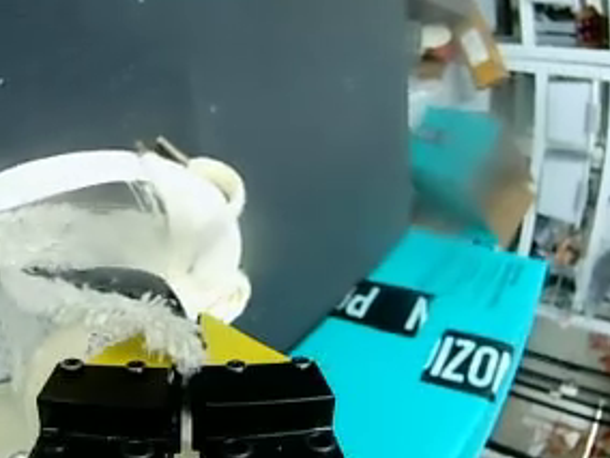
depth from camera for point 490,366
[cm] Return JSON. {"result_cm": 31}
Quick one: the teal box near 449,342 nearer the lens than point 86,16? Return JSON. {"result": false}
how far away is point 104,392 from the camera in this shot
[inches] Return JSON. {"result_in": 3}
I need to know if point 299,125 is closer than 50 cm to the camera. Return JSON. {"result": true}
